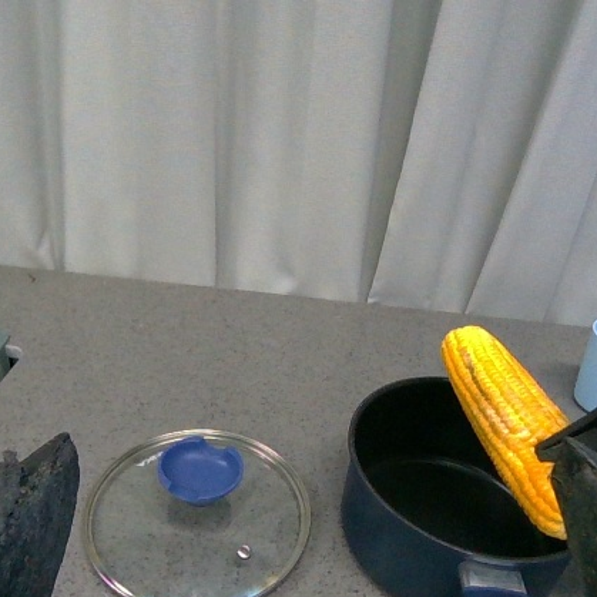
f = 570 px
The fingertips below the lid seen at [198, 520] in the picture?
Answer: No.
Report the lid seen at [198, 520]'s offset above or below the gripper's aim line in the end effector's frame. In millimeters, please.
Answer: Down 256 mm.
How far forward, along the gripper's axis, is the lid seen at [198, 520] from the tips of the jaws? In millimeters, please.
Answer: 227 mm.
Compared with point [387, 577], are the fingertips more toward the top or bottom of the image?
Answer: Top.
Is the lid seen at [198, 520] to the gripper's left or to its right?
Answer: Left.
